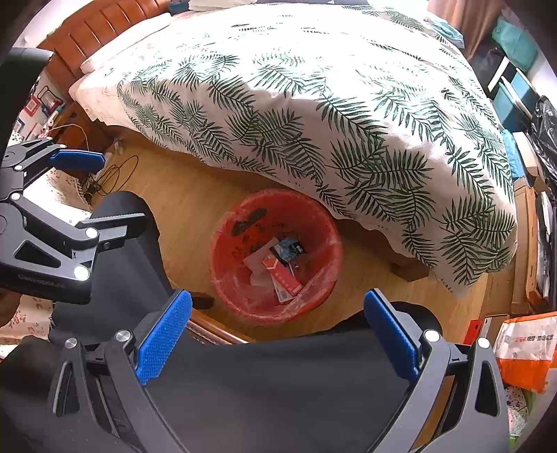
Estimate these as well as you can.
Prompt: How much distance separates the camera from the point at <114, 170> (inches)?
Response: ~39.2 in

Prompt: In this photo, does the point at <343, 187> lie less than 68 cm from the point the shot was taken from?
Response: yes

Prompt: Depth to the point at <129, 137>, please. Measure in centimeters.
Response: ~101.2 cm

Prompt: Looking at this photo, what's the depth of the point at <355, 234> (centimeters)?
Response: ~77.4 cm

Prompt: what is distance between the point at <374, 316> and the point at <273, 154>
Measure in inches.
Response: ~14.8 in

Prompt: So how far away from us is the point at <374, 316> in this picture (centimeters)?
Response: ~10.1 cm

